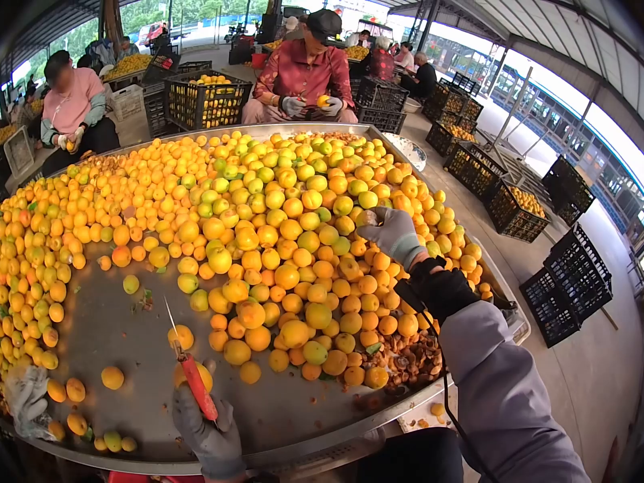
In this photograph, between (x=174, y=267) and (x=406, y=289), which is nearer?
(x=406, y=289)

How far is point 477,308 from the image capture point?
0.277 meters

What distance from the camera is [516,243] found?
147.0 centimetres

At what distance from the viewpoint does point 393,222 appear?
0.421 meters

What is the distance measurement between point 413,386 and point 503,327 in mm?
272

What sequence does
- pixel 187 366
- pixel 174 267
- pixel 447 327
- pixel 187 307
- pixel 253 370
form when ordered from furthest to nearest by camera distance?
1. pixel 174 267
2. pixel 187 307
3. pixel 253 370
4. pixel 447 327
5. pixel 187 366

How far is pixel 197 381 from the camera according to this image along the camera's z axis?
205mm

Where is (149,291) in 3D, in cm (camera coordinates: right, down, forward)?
(-39.4, 11.0, 45.6)

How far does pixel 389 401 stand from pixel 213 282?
46.2 centimetres

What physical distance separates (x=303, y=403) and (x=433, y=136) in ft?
8.492

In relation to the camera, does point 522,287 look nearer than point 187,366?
No

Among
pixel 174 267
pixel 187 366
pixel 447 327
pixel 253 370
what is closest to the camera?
pixel 187 366

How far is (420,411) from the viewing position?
706 mm

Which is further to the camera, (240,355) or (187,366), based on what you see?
(240,355)

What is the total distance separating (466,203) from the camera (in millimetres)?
1643

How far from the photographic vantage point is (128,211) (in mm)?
530

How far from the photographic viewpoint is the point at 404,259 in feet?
1.313

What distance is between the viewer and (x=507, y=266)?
50.56 inches

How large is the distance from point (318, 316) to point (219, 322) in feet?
0.631

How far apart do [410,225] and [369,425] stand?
365 millimetres

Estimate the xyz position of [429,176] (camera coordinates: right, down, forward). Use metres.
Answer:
(0.867, -0.533, 1.824)

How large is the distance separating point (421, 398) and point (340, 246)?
1.230 feet

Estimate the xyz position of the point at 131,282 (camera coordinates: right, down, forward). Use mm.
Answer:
(-429, 89, 432)
